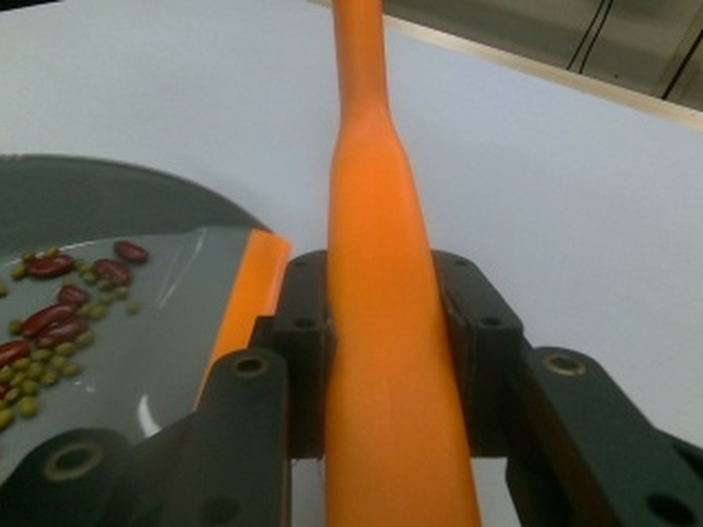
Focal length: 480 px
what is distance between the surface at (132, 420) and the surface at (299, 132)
~18 centimetres
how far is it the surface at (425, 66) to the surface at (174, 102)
~19 centimetres
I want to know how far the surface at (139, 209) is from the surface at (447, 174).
~15 centimetres
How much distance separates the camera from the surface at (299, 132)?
~27 centimetres
